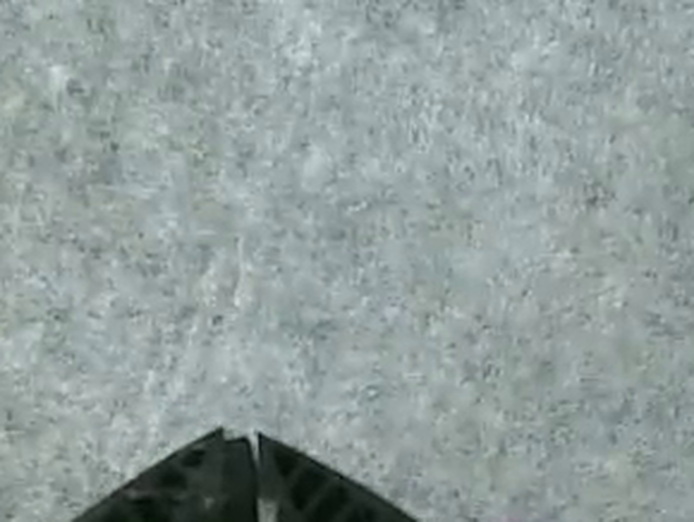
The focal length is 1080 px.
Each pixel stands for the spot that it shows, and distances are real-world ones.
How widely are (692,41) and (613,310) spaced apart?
67 millimetres

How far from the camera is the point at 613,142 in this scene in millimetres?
266

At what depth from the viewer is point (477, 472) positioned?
279mm

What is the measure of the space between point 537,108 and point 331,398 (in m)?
0.086

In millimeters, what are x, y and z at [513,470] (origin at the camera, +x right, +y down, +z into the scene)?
(43, 55, 281)

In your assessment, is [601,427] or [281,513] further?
[601,427]

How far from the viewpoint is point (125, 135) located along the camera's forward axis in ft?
0.809

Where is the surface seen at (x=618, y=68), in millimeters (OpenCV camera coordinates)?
(65, -46, 263)

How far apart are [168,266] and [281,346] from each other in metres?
0.033

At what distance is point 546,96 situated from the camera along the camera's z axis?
26.2cm

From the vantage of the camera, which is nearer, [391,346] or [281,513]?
[281,513]

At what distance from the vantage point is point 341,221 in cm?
25.9

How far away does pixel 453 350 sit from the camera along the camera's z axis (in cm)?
27.1

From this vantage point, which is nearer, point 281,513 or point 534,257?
point 281,513

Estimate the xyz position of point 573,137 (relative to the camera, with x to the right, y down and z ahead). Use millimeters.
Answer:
(55, -30, 265)

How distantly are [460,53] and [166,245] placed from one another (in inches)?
3.22

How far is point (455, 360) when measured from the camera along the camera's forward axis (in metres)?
0.272

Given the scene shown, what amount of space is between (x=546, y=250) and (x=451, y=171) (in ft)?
0.105

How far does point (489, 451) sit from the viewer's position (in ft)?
0.914

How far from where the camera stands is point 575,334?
275mm

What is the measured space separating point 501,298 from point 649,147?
5.1 centimetres
